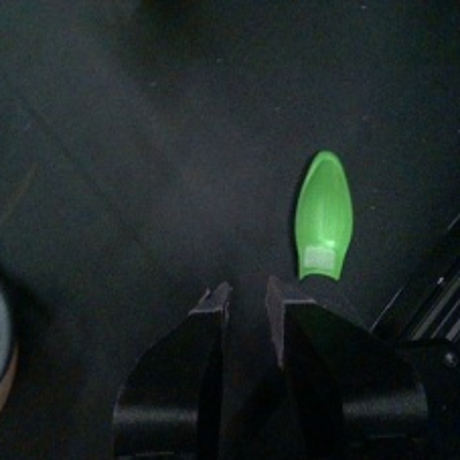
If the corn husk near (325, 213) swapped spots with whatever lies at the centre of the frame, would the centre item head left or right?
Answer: right
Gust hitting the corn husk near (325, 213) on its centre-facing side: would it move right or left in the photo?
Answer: right
